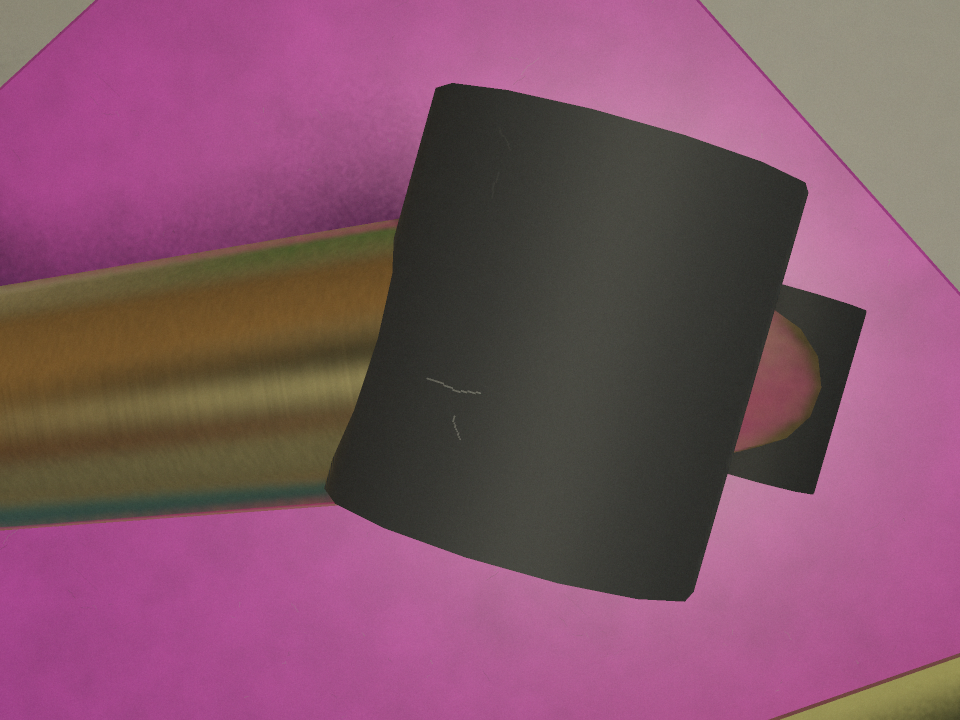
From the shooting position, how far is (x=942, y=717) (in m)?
0.99

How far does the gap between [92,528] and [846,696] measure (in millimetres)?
447

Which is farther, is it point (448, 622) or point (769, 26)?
point (769, 26)

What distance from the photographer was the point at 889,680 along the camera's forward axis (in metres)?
0.99

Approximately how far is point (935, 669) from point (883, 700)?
1.37 inches

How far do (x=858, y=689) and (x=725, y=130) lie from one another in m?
0.33

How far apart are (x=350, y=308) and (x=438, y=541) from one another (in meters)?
0.06

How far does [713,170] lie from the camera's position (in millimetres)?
331

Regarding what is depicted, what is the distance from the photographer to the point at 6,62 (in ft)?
5.88

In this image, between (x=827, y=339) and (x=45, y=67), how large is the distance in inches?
19.18

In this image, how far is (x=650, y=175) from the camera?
1.075 feet

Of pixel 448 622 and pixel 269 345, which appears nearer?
pixel 269 345

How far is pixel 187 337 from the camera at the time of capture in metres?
0.38

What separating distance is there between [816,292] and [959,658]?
22.6 centimetres

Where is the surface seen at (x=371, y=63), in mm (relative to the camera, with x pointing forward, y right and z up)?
(993, -62, 170)

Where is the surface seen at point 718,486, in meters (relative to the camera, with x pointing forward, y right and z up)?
(0.354, 0.049, -0.026)

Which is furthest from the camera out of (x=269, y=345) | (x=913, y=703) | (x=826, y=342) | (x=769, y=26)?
(x=769, y=26)

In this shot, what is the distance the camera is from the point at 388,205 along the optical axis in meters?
1.00

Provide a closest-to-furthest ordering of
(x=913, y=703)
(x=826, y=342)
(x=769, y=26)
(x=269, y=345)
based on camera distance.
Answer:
(x=269, y=345)
(x=826, y=342)
(x=913, y=703)
(x=769, y=26)

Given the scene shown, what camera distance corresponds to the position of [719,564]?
1.00 meters

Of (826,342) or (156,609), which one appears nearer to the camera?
(826,342)

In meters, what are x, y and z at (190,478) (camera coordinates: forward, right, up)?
(0.391, -0.066, -0.027)

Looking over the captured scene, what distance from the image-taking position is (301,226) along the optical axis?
99.7 cm
